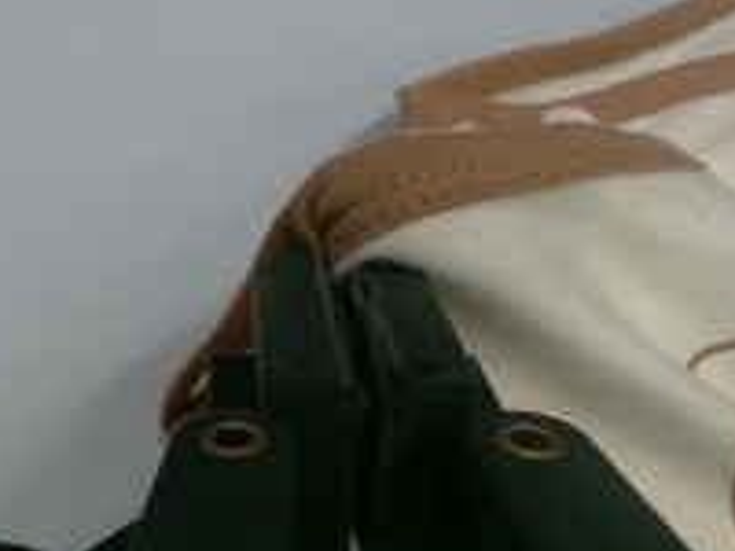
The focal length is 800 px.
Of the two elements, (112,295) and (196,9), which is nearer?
(112,295)

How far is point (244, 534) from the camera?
6.1cm

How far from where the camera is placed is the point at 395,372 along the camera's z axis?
8.1cm

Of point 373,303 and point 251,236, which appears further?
point 251,236

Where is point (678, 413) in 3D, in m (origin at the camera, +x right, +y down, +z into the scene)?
(0.059, 0.026, 0.163)

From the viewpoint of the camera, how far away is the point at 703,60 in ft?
0.820

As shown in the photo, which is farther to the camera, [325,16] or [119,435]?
[325,16]

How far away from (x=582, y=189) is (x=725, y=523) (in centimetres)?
7.3

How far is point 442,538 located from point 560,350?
0.078 m

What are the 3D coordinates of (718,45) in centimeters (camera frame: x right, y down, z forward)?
(10.5, -7.0, 25.5)

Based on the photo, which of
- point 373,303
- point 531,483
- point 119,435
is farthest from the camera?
point 119,435

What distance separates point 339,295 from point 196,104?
0.468 ft

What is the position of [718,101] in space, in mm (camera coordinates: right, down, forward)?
(100, -50, 243)

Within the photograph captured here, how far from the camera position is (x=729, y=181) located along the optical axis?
8.99 inches

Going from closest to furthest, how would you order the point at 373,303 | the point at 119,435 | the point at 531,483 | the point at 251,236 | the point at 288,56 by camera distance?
the point at 531,483, the point at 373,303, the point at 119,435, the point at 251,236, the point at 288,56

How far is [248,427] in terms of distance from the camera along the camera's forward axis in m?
0.074

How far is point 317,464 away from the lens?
8.0 centimetres

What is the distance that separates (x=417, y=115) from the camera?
0.222 meters

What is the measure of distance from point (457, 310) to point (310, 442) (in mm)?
67

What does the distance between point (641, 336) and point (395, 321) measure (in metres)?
0.100

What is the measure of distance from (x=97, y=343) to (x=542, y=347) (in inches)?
4.17

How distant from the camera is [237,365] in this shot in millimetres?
92

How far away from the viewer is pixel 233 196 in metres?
0.216
